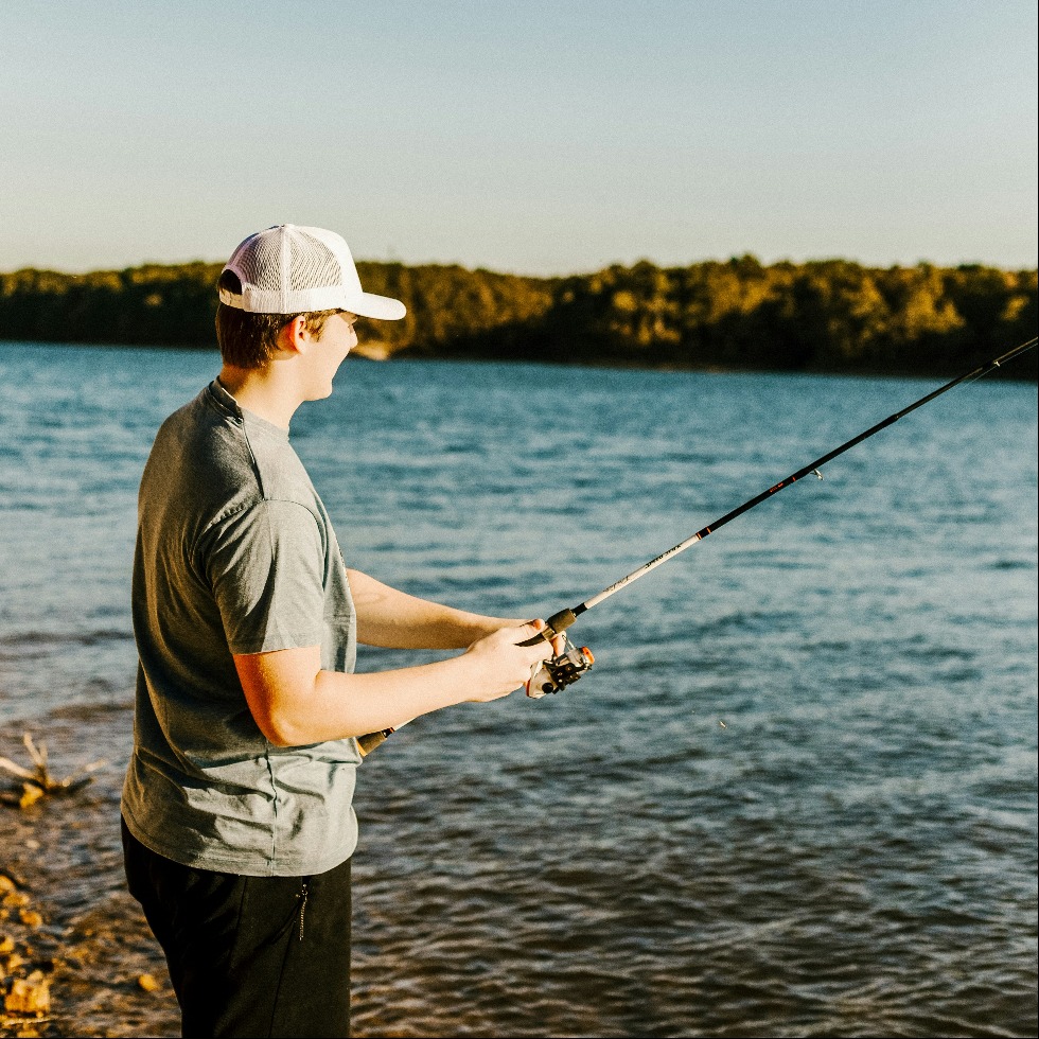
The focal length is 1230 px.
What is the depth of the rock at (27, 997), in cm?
441.8
